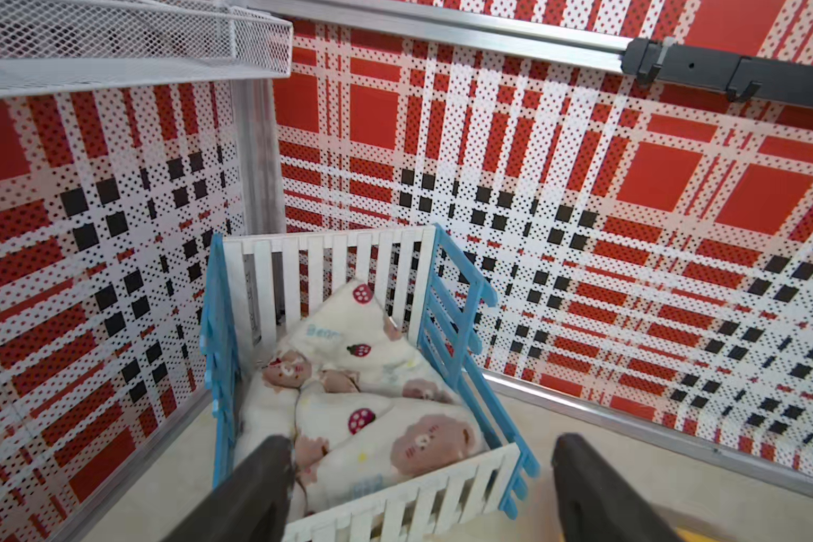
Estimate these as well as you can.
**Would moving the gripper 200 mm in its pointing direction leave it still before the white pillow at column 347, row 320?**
yes

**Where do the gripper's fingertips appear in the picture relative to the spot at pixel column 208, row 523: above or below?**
above

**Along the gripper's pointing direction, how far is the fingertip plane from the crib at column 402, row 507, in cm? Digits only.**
13.0

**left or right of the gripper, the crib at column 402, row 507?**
left

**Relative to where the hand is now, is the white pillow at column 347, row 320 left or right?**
left

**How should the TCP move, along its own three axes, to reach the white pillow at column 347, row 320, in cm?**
left by 9.8 / down by 20.6 / forward by 33.2

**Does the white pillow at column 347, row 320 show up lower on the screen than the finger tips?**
no

